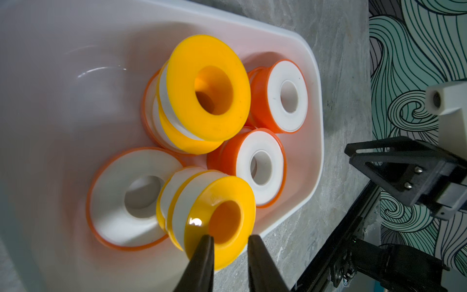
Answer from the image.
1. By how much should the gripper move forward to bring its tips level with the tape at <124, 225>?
About 18 mm.
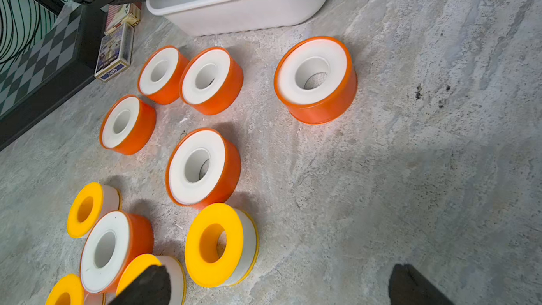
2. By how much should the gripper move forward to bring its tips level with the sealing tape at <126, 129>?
About 213 mm.
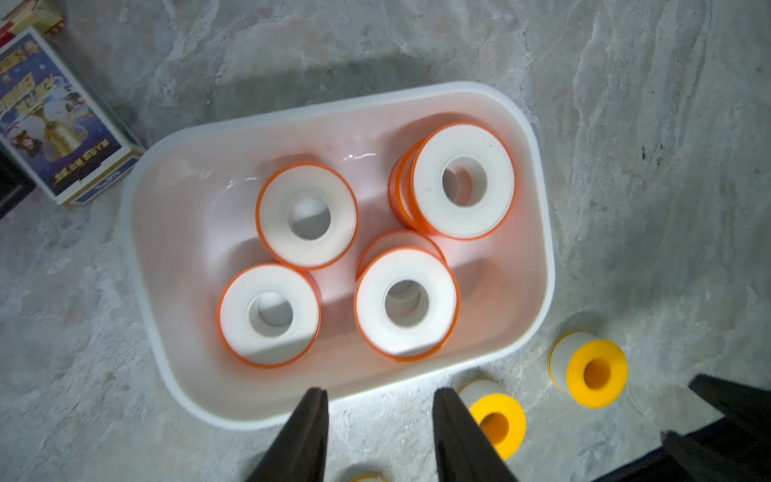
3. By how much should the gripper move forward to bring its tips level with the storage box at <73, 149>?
About 128 mm.
